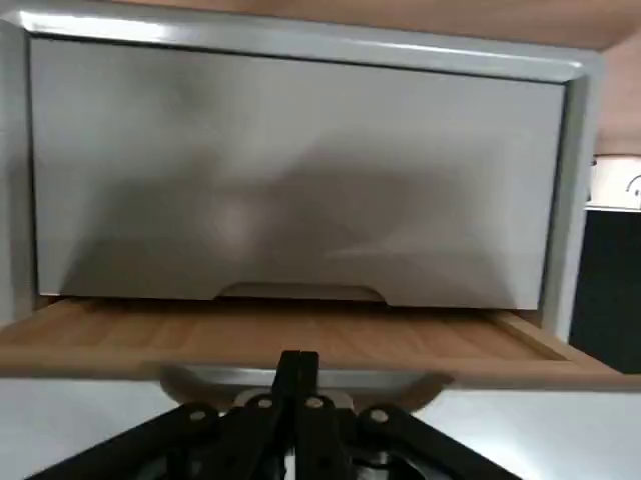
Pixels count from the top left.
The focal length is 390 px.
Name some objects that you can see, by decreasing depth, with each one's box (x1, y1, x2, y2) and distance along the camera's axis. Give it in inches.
- white drawer cabinet: [0, 0, 600, 337], 8.7 in
- open wooden drawer: [0, 299, 631, 387], 7.7 in

